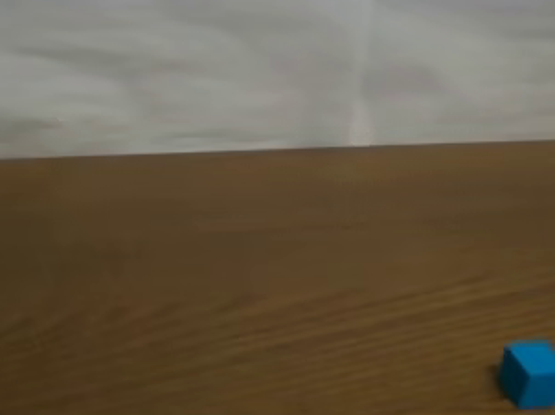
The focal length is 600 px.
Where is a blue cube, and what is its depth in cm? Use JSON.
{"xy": [532, 375], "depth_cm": 33.4}
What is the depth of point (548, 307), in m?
0.43
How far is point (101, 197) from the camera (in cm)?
54.6
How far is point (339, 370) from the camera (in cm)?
36.4
